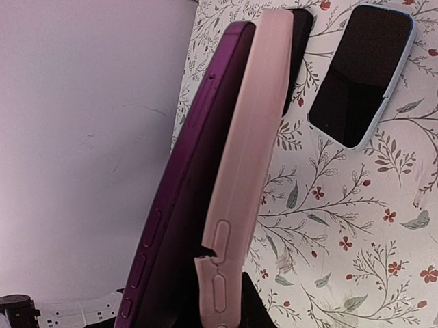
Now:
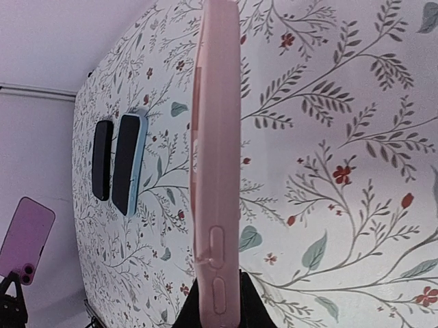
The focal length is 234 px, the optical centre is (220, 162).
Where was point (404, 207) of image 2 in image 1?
out of view
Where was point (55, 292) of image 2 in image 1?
[120, 222]
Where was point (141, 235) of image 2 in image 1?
[364, 182]
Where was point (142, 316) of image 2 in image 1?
[292, 293]
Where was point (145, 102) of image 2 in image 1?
[406, 2]
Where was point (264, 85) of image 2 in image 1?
out of view
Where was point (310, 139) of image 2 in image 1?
out of view
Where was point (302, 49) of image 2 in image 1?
out of view
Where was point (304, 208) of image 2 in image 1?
out of view
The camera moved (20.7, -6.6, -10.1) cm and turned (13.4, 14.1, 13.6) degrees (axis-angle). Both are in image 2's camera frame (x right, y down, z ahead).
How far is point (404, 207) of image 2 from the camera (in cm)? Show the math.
Same point in image 1: out of view, so can't triangulate
Depth ≈ 11.0 cm
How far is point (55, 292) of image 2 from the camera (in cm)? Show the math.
Same point in image 1: (120, 222)
Lens distortion: too large to triangulate
Depth ≈ 57.8 cm
